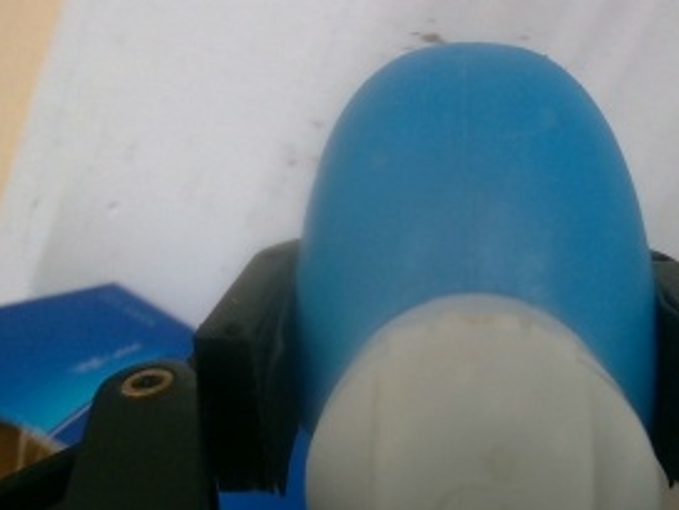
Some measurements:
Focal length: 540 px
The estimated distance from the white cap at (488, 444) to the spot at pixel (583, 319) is 3 cm.
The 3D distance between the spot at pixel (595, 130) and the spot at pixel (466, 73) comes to 2 cm.
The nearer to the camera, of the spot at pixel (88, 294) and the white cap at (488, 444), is the white cap at (488, 444).
